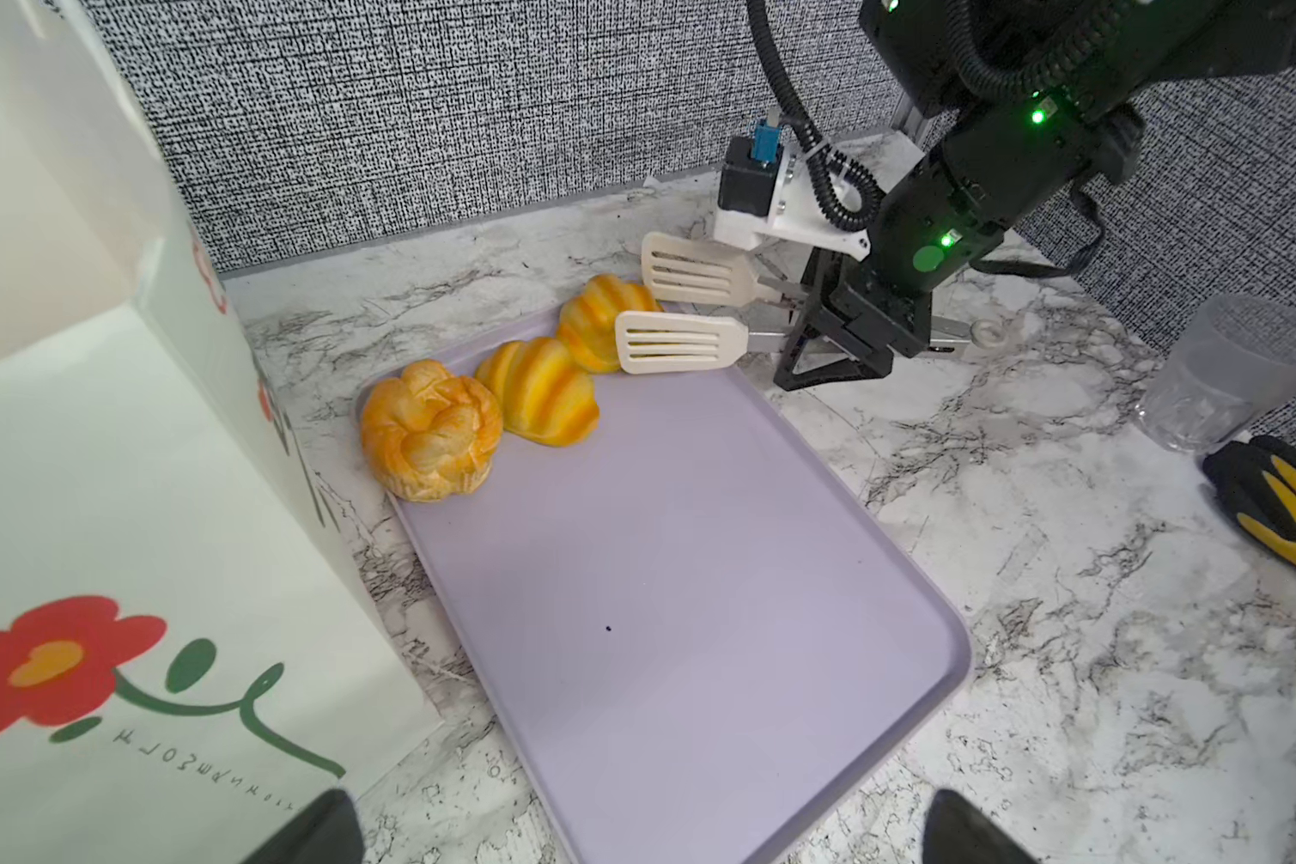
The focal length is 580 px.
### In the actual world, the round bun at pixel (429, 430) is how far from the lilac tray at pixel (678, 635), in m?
Just about 0.189 m.

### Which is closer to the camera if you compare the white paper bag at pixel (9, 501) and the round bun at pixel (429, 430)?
The white paper bag is in front.

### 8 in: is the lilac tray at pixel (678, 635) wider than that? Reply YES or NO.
YES

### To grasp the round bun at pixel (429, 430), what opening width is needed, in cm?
Roughly 8.4 cm.

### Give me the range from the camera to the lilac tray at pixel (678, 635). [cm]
34.3 cm or so.

